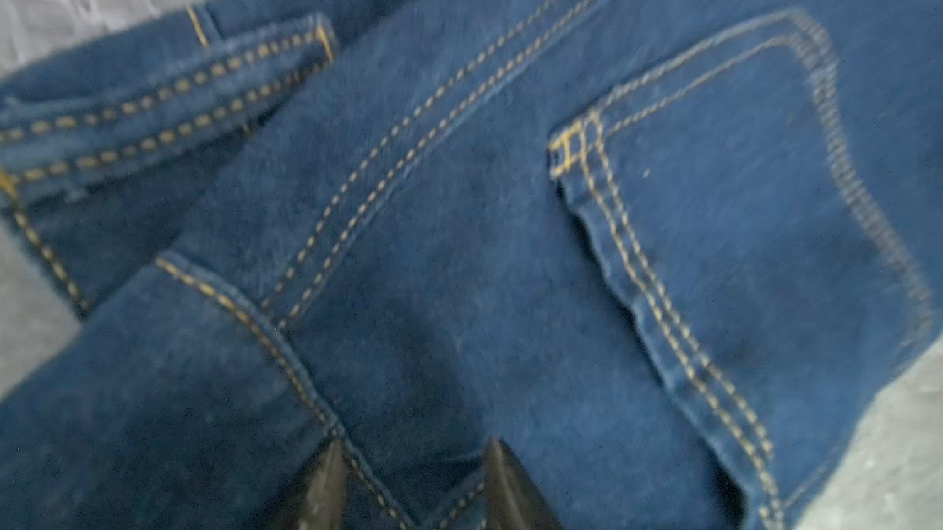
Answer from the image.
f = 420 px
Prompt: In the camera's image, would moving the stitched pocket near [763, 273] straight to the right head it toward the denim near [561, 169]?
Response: No

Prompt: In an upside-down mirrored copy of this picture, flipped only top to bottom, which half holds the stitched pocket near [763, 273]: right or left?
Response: Right

